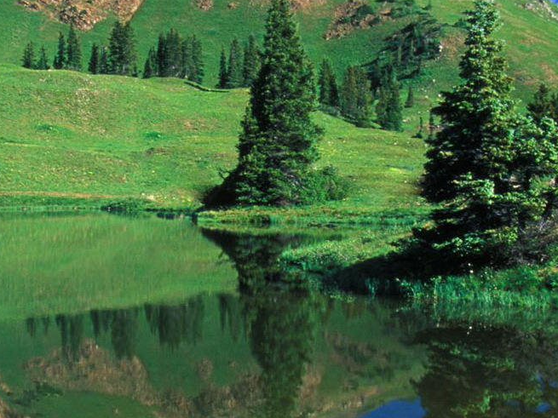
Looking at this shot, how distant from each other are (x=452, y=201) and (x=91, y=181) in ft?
188

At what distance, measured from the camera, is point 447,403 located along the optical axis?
13.9 metres

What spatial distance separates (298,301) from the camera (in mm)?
24809

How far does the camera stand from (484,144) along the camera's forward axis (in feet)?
83.7

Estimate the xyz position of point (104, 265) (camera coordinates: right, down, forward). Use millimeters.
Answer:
(-7595, 2446, 32196)

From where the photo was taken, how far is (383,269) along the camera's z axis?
29179 mm

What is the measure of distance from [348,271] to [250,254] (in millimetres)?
9223

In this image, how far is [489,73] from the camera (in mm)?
26871

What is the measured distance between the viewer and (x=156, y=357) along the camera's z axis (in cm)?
1739

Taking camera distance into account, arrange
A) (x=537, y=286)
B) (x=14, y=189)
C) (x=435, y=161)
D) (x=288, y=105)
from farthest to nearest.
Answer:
1. (x=14, y=189)
2. (x=288, y=105)
3. (x=435, y=161)
4. (x=537, y=286)

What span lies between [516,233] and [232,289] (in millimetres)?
9538

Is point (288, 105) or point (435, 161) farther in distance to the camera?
point (288, 105)

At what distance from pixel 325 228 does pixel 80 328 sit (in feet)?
105

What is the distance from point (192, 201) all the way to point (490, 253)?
51.9 m

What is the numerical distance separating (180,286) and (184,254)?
31.8 ft

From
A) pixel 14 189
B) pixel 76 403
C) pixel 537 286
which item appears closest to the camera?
pixel 76 403

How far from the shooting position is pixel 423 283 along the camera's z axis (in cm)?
2636

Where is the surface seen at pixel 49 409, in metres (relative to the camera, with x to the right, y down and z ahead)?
(-4.14, 3.62, 13.18)

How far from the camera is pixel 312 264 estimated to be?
32.1m

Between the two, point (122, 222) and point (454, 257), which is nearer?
point (454, 257)

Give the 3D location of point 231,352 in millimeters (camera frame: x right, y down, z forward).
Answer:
(-1181, 3429, 18003)

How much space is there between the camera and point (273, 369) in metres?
16.5

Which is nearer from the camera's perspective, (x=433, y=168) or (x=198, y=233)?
(x=433, y=168)
